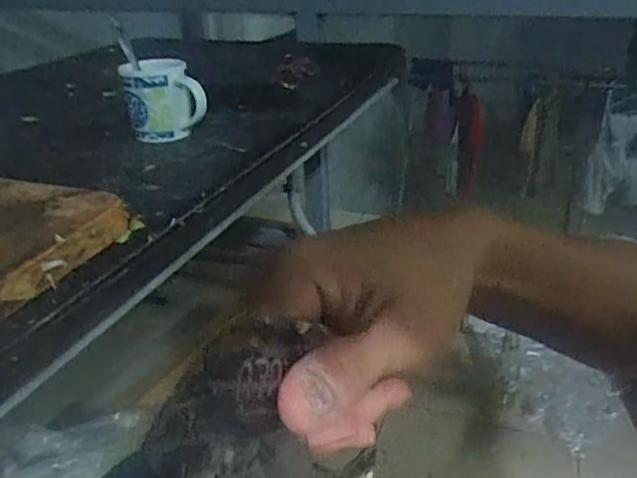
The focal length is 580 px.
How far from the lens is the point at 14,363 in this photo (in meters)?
0.39

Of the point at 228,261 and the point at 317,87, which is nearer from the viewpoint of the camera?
the point at 317,87

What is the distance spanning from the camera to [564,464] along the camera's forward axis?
1.15 m

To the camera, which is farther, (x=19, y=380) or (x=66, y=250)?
(x=66, y=250)

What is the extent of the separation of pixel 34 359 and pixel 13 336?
0.02 metres

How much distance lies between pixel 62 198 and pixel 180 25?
4.556 ft

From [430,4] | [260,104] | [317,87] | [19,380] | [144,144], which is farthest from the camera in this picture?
[430,4]

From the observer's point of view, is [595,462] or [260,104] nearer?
[260,104]

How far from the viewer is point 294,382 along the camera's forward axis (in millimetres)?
173

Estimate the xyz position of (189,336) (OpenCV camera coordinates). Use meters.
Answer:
(-0.369, 0.277, 1.652)

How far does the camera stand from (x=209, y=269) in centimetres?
165.4

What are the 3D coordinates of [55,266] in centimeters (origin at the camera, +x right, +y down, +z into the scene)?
(-19.9, 2.1, 43.8)

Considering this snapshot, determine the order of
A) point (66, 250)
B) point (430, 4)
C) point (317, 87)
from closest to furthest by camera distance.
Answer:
point (66, 250), point (317, 87), point (430, 4)

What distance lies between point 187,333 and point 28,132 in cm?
94.8

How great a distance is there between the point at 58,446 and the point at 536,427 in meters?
0.92

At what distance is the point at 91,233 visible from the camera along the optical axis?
1.548 feet

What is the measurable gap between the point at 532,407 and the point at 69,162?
102.5 centimetres

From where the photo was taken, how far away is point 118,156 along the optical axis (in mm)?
709

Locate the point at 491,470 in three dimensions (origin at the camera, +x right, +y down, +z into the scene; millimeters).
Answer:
(340, 456, 1138)

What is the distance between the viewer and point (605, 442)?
3.839 ft

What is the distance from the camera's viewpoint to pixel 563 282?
0.983 ft

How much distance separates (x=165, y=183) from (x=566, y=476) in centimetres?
98.3

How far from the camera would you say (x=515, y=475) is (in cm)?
114.0
